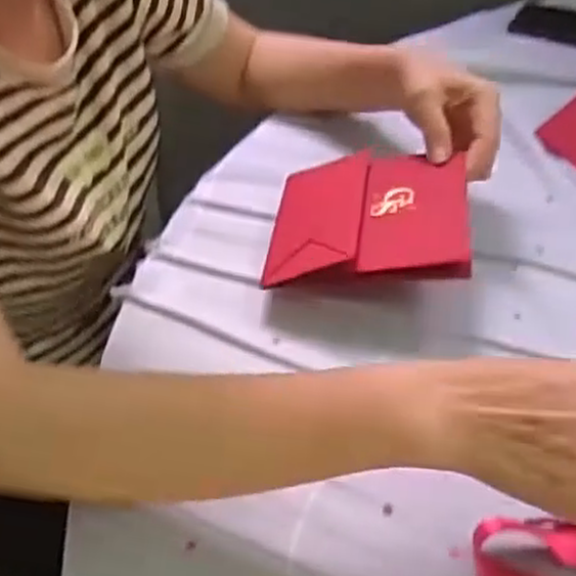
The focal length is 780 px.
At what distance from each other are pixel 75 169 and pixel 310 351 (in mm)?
255

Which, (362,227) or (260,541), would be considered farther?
(362,227)

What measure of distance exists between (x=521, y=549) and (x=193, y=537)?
0.544 ft

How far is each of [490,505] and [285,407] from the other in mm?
138

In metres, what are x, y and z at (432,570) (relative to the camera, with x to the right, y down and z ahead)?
(0.073, 0.143, 0.394)

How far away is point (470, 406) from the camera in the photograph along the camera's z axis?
350mm

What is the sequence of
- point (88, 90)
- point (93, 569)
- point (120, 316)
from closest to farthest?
1. point (93, 569)
2. point (120, 316)
3. point (88, 90)

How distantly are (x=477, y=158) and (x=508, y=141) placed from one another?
0.439 ft

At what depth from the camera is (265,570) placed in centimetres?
39.4

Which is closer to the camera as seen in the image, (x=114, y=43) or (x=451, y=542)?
(x=451, y=542)

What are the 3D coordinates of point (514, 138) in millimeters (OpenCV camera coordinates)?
(197, -130, 692)

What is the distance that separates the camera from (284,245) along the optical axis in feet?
1.808

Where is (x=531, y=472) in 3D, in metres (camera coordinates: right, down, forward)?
(0.105, 0.079, 0.336)

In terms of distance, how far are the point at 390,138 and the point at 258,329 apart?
0.833ft

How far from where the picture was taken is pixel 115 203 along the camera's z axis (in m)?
0.640

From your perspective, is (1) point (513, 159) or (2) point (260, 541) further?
(1) point (513, 159)

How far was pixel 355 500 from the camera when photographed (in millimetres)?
425

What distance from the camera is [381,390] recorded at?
1.183 ft

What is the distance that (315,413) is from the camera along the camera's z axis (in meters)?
0.360

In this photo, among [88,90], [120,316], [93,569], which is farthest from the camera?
[88,90]

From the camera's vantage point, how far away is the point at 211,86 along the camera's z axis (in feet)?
2.533

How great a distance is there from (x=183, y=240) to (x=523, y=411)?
0.324m

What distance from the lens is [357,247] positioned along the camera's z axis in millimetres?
524
